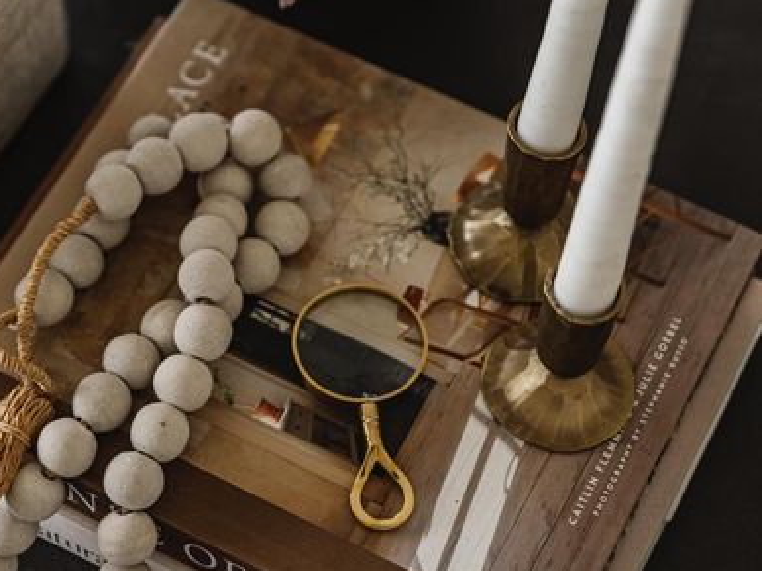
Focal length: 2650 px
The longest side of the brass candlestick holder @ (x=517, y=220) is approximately 0.1m.
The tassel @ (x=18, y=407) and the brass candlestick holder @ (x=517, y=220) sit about 0.3m from each other.
